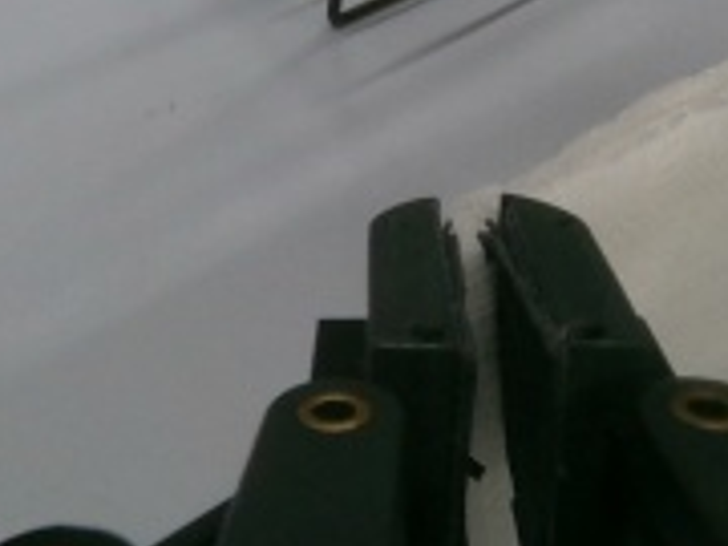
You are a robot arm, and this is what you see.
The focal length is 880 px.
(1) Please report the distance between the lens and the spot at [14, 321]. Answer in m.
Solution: Depth: 0.206 m.
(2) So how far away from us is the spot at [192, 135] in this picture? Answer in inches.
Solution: That's 9.8 in.
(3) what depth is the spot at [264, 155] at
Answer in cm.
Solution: Its depth is about 24.8 cm.
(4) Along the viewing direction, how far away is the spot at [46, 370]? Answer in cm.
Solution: Maybe 20.1 cm.
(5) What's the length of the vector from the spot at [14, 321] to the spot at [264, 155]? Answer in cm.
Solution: It comes to 8.1 cm.
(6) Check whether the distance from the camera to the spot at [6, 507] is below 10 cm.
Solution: no
